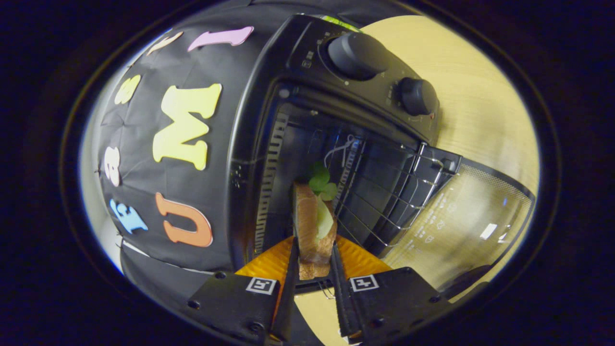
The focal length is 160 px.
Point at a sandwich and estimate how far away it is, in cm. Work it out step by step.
Position in the image: (312, 226)
Edge pixels: (294, 232), (336, 232)
Apparent size = 336 - 294 = 42 px
Real size ~ 3.3 cm
Depth = focal length * real size / apparent size = 160 * 3.3 / 42 = 12.6 cm
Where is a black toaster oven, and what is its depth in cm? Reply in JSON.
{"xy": [307, 62], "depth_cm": 6.1}
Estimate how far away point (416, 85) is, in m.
0.072
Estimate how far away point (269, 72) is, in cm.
6.0
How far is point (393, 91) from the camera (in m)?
0.086
